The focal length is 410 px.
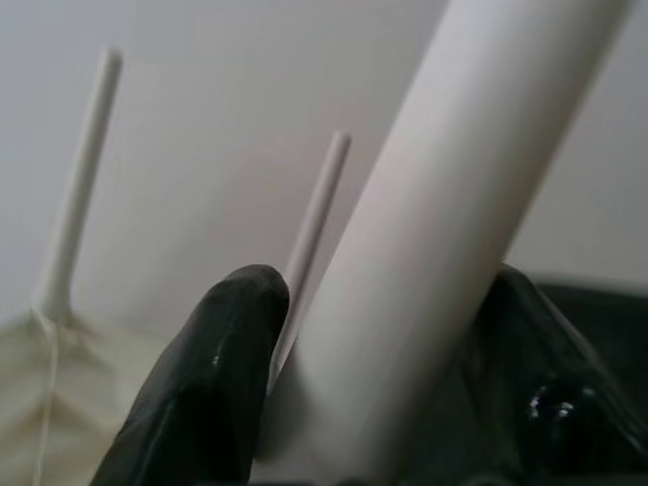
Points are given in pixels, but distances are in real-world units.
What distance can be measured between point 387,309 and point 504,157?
0.033 m

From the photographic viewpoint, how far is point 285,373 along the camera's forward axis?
7.6cm

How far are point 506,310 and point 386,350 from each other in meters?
0.023

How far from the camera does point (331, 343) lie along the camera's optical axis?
0.072m

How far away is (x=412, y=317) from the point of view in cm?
7.0

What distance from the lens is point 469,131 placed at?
0.229ft

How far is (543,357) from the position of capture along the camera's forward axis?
0.204 ft

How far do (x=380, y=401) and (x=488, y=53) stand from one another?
0.063 m

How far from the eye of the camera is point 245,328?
0.070 metres

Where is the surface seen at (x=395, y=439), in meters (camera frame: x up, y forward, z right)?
(-0.036, 0.072, 0.012)

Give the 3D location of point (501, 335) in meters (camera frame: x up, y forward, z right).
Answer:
(-0.017, 0.072, 0.031)

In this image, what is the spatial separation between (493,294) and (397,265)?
0.022m

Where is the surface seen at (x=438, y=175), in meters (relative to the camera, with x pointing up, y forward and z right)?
(0.011, 0.070, 0.020)

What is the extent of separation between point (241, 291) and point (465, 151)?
47 mm

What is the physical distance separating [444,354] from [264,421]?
35 millimetres

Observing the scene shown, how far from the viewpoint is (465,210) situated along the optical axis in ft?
0.227

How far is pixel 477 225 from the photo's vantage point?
70 millimetres

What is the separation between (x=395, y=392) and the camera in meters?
0.070
